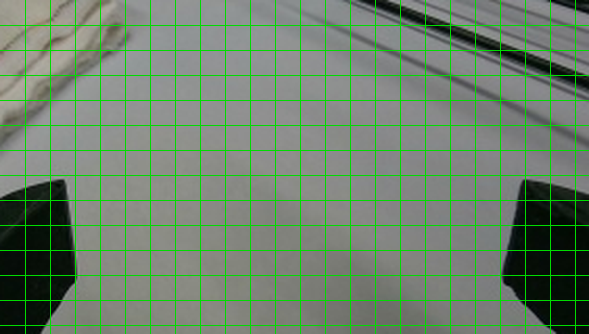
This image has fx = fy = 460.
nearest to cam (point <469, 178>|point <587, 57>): point <469, 178>
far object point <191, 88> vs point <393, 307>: point <191, 88>
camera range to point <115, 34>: 25 cm
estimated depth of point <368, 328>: 15 cm
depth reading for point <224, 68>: 23 cm
